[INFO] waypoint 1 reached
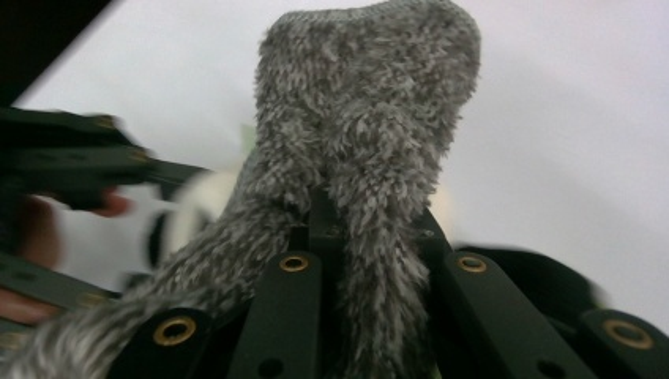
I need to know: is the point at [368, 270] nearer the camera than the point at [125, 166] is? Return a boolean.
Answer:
True
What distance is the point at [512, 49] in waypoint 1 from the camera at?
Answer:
That's 213 millimeters.
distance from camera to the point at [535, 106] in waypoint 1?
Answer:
Depth: 202 millimeters.
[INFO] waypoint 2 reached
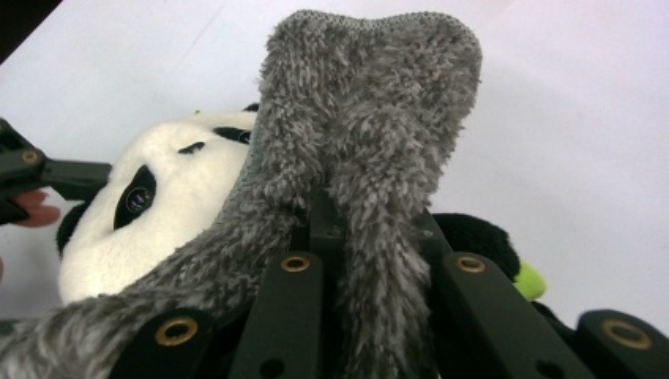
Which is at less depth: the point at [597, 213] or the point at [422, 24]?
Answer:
The point at [422, 24] is the nearer one.
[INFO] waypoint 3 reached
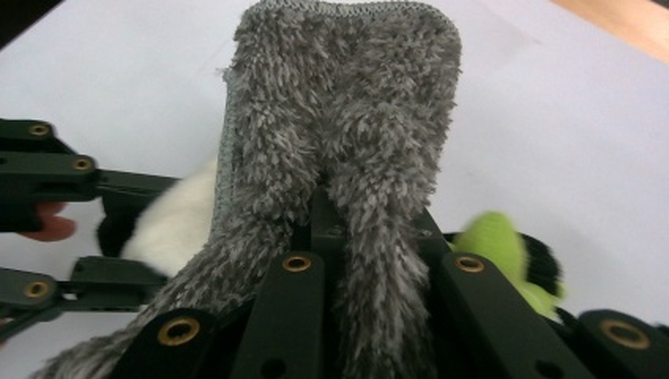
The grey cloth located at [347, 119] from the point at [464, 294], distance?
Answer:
They're about 51 millimeters apart.
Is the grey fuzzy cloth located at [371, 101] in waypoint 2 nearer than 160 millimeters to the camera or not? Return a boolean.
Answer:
True
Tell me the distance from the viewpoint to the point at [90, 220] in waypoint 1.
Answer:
It's about 270 millimeters away.
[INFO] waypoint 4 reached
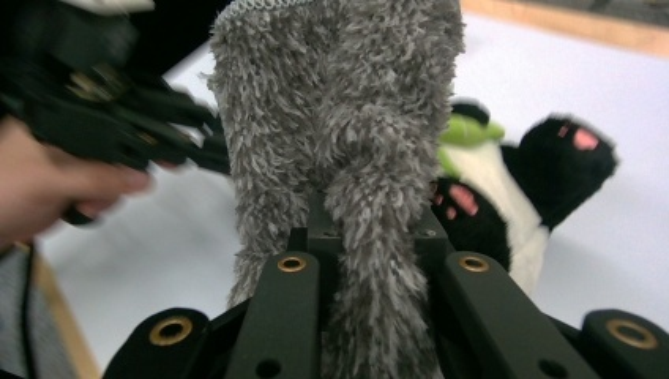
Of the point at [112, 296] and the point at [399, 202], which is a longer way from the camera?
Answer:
That's the point at [112, 296].
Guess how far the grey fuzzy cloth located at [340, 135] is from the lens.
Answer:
I'd say 88 millimeters.
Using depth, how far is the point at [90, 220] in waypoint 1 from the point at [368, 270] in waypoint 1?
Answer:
Somewhere around 281 millimeters.
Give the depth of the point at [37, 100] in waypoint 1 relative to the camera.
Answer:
The point at [37, 100] in waypoint 1 sits about 315 millimeters away.
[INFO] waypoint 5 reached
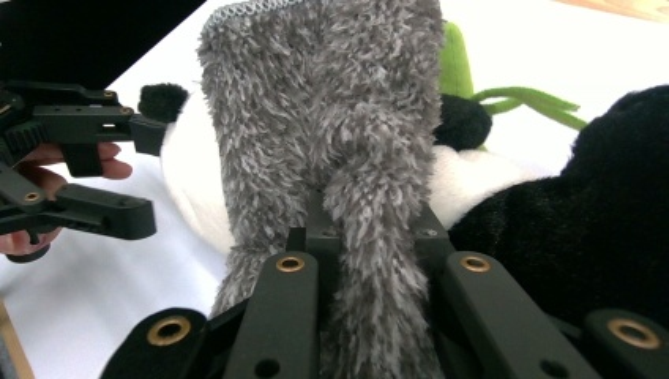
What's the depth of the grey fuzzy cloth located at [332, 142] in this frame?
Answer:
Estimated at 89 millimeters.
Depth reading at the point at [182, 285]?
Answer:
About 264 millimeters.
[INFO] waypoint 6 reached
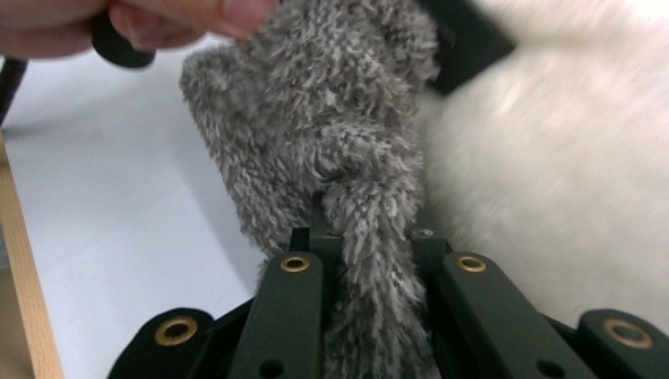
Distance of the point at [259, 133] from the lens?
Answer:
Roughly 98 millimeters.
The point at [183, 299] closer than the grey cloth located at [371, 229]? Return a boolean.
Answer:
False
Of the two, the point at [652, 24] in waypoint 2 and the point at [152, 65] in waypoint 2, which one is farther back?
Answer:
My answer is the point at [152, 65] in waypoint 2.
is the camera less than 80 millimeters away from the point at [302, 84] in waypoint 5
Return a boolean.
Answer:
False
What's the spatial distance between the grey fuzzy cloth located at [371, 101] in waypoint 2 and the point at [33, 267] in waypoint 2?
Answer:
About 288 millimeters apart.
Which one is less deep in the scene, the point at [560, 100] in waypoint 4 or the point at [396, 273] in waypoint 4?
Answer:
Closer: the point at [396, 273] in waypoint 4
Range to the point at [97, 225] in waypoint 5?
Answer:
Roughly 156 millimeters from the viewpoint.
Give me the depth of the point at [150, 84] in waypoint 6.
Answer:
The depth is 235 millimeters.
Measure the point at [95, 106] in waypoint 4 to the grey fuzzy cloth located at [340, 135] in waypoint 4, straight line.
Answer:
About 169 millimeters.
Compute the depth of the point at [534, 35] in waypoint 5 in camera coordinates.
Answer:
The point at [534, 35] in waypoint 5 sits about 286 millimeters away.
